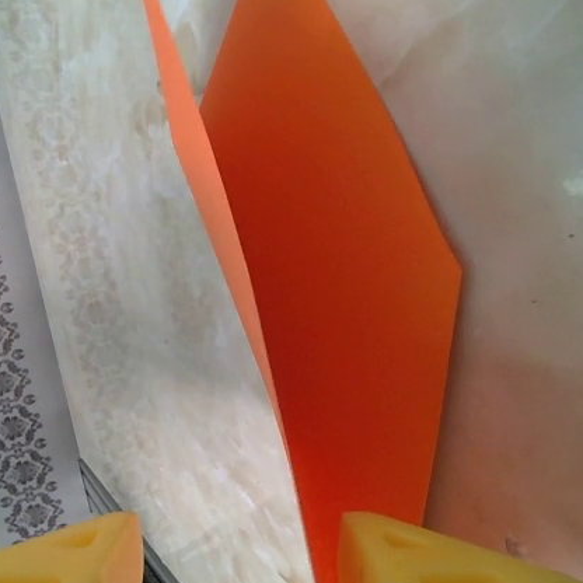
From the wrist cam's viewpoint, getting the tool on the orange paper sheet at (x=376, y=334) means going up.
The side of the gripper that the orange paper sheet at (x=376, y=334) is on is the right.
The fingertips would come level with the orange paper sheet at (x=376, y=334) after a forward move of 4.3 cm.
